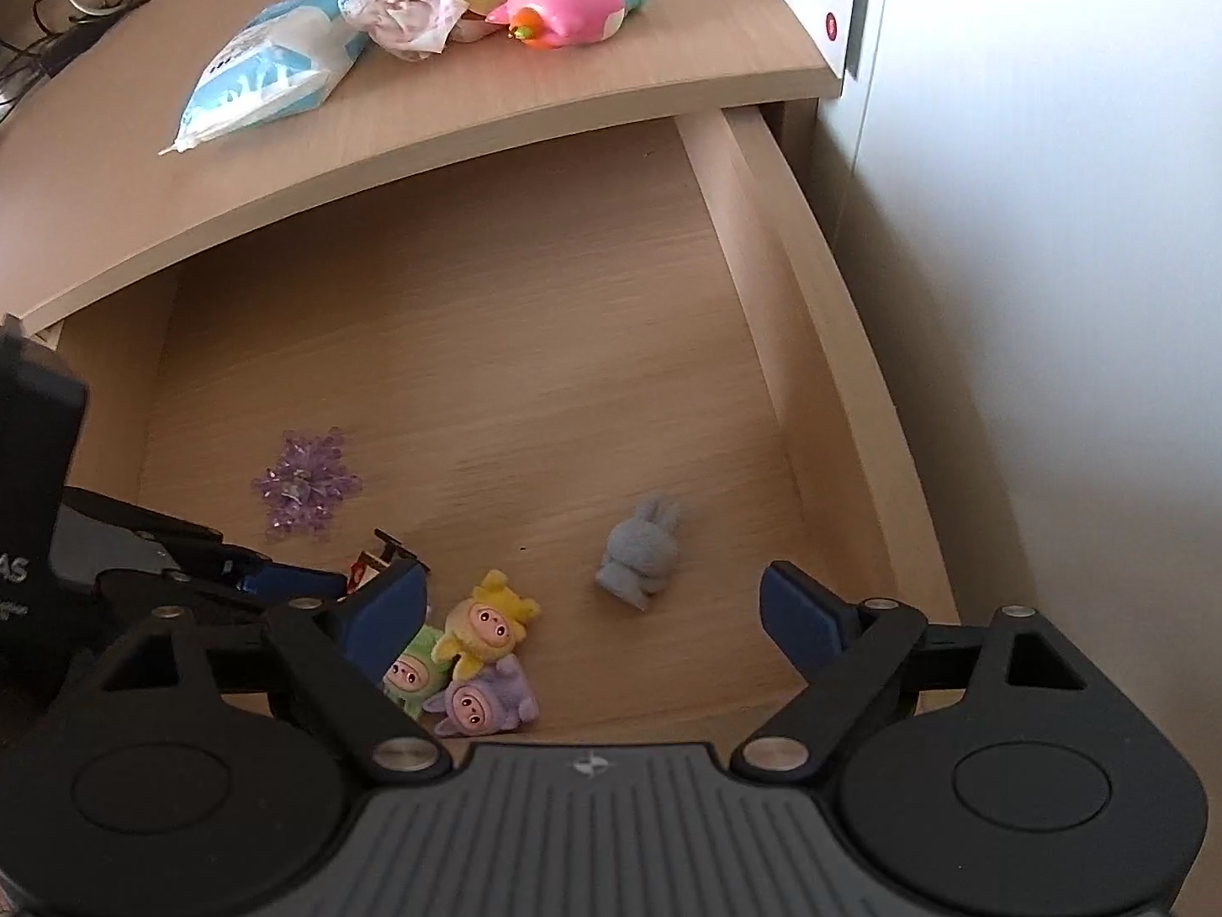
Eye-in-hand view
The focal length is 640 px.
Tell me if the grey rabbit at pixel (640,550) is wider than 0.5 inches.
yes
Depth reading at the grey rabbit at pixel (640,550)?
10.2 inches
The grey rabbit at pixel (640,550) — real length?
1.9 inches
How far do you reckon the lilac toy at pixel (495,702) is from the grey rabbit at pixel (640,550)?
3.5 inches
